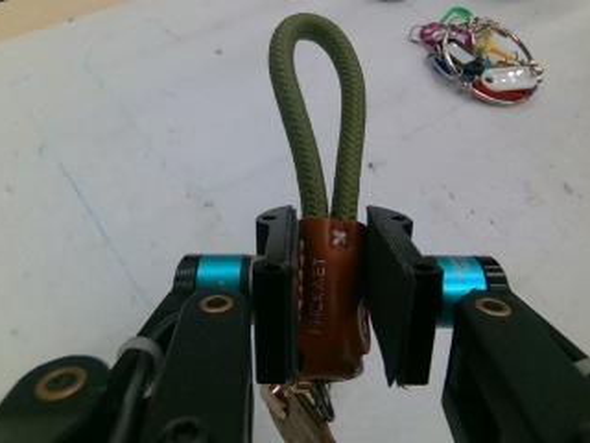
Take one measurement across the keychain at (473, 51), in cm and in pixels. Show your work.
Actual size ≈ 10.7 cm
Edges: (432, 22), (533, 92)
Size in the image = √((533 - 432)² + (92 - 22)²) = 123 px
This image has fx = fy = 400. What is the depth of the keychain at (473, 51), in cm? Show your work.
Distance from the camera = focal length × actual size / size in the image = 400 × 10.7 / 123 = 34.8 cm
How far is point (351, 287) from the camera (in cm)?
9.7
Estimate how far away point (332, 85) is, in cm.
31.6
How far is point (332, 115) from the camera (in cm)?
30.0
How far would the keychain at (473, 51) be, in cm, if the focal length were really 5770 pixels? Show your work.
Distance from the camera = focal length × actual size / size in the image = 5770 × 10.7 / 123 = 501.9 cm
